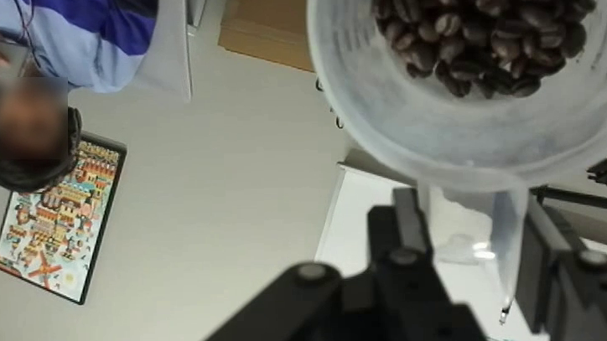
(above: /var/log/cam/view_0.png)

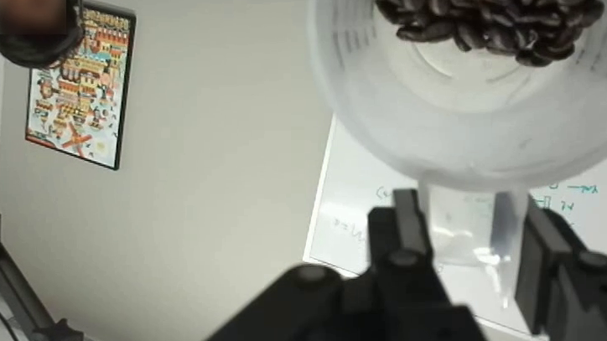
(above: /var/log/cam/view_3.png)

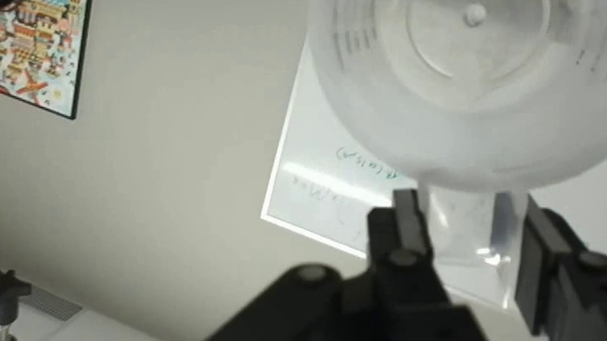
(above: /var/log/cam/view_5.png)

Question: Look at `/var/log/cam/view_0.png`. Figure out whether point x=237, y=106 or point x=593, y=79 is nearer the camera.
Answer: point x=593, y=79

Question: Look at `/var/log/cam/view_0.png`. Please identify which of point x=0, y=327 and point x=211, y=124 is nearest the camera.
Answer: point x=211, y=124

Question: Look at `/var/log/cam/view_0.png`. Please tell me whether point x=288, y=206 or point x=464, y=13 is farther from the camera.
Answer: point x=288, y=206

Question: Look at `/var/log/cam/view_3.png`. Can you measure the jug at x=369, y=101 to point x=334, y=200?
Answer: ~2.29 m

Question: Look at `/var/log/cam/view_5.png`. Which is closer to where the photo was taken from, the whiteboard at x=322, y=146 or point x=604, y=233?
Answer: point x=604, y=233

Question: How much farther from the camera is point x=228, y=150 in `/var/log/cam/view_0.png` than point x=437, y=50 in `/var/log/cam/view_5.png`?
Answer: 2.29 m

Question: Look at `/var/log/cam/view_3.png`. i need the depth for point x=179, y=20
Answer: ~2.49 m

